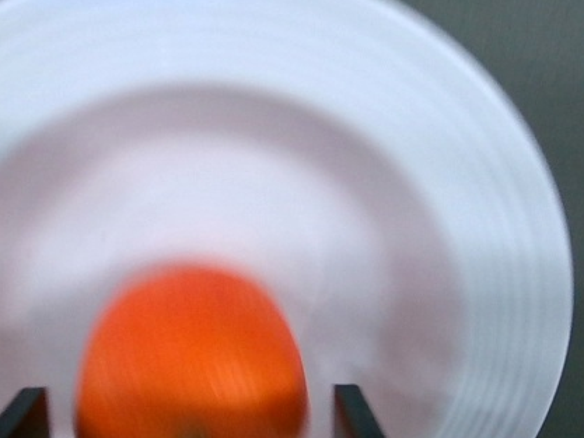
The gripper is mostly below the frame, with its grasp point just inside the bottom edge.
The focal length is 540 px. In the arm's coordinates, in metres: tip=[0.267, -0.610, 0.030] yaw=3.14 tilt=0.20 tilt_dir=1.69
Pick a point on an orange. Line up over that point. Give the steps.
Orange: pixel (191, 385)
Going straight down, the gripper lands at: (192, 426)
Gap right in the picture ≈ 0.001 m
Gap up in the picture ≈ 0.028 m
Picture right, in the arm's axes = (cos(yaw), sin(yaw)) = (cos(3.14), sin(3.14)) = (-1.000, 0.002)
Picture up, in the arm's axes = (-sin(yaw), cos(yaw)) = (-0.002, -1.000)
Move = gap right · picture right + gap up · picture up = 0.001 · (-1.000, 0.002) + 0.028 · (-0.002, -1.000) = (-0.001, -0.028) m
Target = tip + move = (0.267, -0.610) + (-0.001, -0.028) = (0.266, -0.638) m
Length of the move = √((-0.001)² + (-0.028)²) = 0.028 m
Lined up before the move (within 0.02 m)? 0.028 ≥ 0.02, so no
